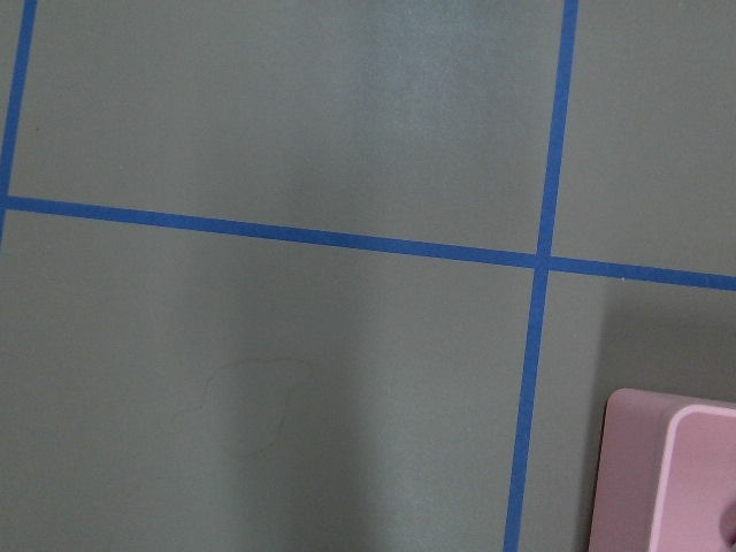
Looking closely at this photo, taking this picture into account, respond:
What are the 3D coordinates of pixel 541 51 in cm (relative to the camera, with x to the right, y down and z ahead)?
(12.2, -15.9, 37.8)

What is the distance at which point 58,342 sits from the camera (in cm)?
38.7

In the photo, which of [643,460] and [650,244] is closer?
[643,460]

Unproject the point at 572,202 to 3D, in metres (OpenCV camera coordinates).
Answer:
(0.142, -0.050, 0.373)

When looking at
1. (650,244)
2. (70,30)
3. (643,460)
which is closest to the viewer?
(643,460)

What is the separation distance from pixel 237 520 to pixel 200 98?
305mm

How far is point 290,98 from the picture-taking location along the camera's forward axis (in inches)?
15.21

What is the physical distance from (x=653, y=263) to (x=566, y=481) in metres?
0.162

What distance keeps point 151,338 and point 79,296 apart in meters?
0.062

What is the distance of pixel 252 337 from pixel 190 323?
0.046 m

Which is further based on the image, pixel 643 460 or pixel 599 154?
pixel 599 154

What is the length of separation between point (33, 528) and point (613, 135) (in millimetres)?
502

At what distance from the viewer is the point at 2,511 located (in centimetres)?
38.6

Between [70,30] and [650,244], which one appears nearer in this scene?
[650,244]

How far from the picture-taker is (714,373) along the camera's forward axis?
36.3 cm

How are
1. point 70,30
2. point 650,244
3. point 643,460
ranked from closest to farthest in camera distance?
point 643,460, point 650,244, point 70,30

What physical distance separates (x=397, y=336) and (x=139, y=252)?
19.7 cm

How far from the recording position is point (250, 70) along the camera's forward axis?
389 mm

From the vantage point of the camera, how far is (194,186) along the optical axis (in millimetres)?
387

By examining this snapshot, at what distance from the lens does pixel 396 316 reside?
37.6 centimetres

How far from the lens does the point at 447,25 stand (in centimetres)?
38.2

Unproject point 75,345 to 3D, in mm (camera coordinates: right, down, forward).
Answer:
(-214, 52, 387)

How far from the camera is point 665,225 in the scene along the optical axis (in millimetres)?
369
